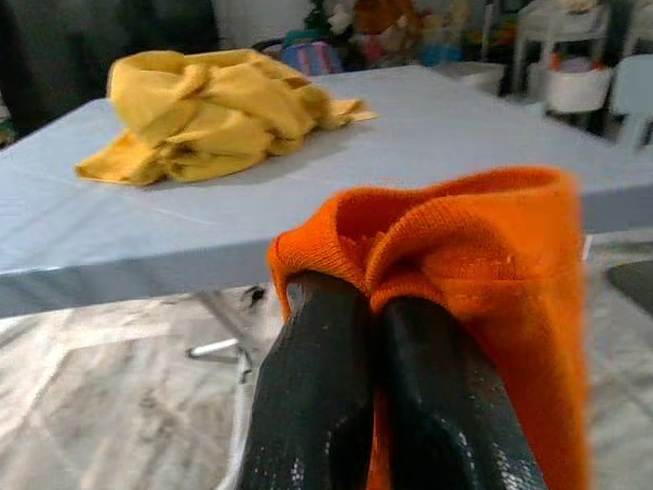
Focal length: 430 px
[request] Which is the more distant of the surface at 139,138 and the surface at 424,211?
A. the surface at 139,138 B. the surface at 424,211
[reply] A
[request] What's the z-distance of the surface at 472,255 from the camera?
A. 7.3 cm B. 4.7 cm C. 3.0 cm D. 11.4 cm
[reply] A
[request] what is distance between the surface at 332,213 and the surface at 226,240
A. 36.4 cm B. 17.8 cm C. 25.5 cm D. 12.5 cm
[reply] C
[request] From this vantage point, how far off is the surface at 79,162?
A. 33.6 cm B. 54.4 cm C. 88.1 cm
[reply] B
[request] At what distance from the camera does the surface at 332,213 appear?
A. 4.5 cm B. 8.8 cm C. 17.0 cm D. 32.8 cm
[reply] B
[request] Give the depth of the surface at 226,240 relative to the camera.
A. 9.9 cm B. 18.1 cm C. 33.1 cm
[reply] C
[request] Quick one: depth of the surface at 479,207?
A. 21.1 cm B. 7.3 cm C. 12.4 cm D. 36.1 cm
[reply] B
